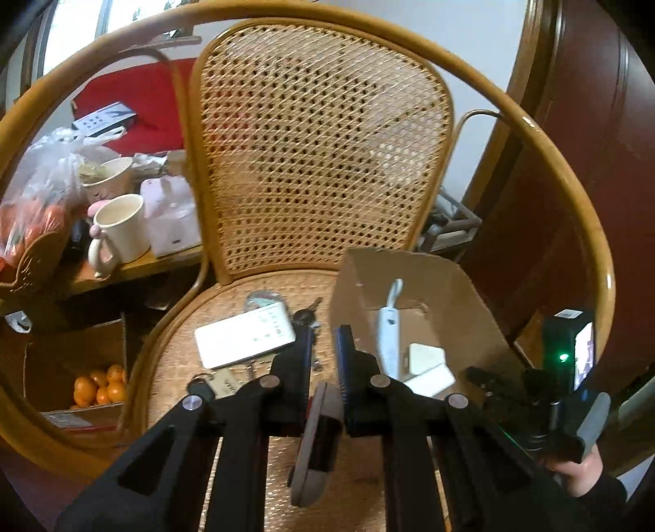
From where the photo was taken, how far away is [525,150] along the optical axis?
27.23 inches

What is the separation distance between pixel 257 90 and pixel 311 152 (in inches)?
4.37

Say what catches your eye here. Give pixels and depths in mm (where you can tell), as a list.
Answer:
- grey remote (317, 442)
- mug (121, 229): 294 mm
- wicker chair seat (213, 311): 319 mm
- key tag (223, 383): 243 mm
- white remote (246, 338): 260 mm

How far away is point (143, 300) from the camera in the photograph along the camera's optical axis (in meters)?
0.468

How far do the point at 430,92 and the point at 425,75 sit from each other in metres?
0.029

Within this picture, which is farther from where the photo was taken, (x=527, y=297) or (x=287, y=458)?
(x=527, y=297)

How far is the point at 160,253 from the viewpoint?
0.354 metres

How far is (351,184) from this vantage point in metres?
0.345

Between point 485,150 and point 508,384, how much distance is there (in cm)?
88.3

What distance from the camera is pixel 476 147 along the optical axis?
2.491 ft

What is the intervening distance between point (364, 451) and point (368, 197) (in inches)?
12.87

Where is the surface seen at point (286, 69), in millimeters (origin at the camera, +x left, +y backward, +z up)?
(47, -240, 246)

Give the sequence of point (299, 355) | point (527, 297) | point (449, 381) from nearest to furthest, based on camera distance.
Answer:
point (299, 355)
point (449, 381)
point (527, 297)

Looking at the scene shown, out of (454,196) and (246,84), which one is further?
(454,196)

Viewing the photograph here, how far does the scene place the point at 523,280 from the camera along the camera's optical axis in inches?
32.74

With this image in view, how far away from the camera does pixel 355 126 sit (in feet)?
0.983

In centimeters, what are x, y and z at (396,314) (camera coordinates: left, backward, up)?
(-9.8, -32.9, -6.3)

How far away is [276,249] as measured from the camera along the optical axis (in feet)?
1.242
